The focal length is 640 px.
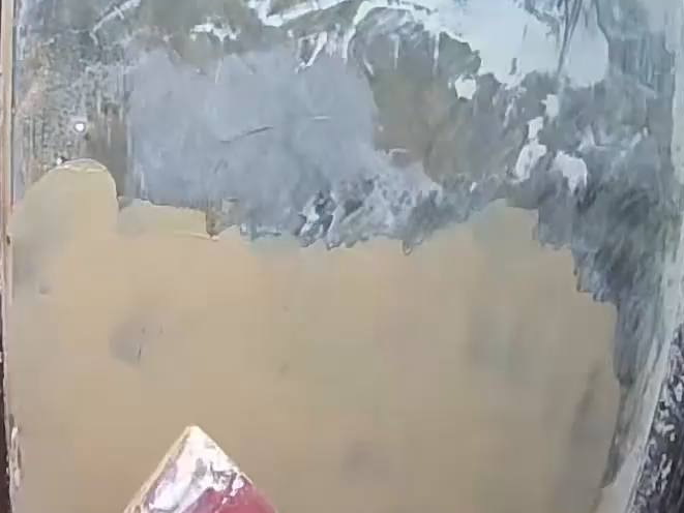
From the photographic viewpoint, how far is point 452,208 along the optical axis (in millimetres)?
448

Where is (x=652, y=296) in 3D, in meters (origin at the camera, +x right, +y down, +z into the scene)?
(0.300, 0.025, 0.551)

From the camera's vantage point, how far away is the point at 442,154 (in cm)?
44.0

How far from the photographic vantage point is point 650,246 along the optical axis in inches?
21.18

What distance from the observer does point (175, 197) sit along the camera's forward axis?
14.70 inches

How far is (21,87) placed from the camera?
0.328 m

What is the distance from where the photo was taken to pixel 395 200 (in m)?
0.430

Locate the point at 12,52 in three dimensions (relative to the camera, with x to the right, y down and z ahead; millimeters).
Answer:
(-181, -126, 322)

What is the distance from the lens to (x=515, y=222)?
47.5 cm

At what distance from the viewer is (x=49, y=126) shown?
13.26 inches

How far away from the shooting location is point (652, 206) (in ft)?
1.749

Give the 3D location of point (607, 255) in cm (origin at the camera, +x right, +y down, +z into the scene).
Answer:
(23.4, -0.8, 51.9)
